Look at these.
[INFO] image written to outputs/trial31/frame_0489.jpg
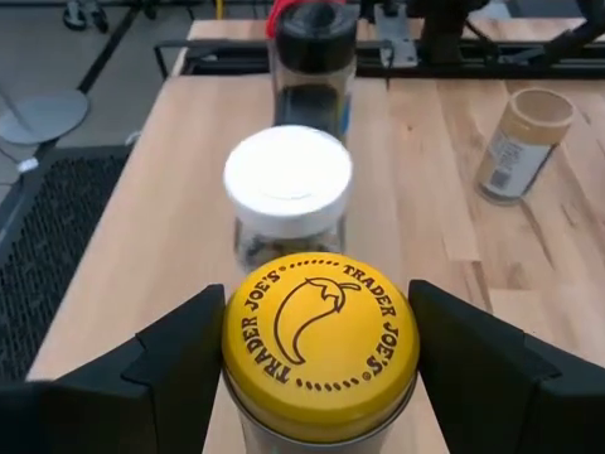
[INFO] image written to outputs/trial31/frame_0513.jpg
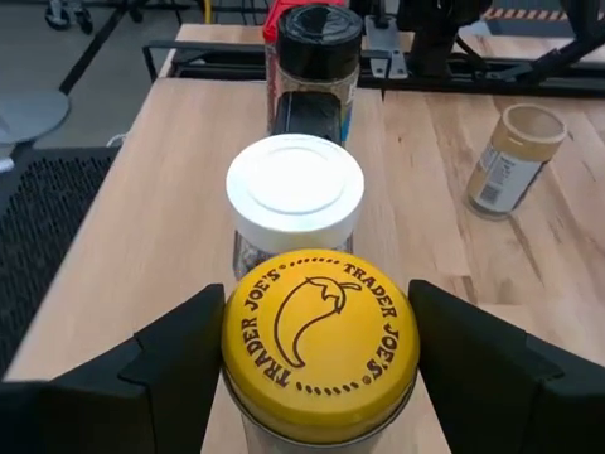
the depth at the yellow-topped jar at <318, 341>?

Roughly 96 mm

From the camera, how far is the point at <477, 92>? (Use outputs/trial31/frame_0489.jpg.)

Roughly 611 mm

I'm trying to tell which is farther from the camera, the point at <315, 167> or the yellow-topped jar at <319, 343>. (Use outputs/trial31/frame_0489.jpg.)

The point at <315, 167>

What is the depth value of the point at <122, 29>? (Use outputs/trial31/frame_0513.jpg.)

Roughly 2312 mm

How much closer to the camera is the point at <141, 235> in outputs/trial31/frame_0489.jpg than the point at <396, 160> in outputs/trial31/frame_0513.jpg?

271 mm

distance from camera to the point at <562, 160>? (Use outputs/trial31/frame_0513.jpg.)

Roughly 545 mm

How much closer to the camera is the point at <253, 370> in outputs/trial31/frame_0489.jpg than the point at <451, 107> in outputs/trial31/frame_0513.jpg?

518 mm

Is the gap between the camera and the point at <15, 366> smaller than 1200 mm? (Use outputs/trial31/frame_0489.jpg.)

Yep

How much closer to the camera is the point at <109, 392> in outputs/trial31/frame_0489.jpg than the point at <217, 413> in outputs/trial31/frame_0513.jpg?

141 mm

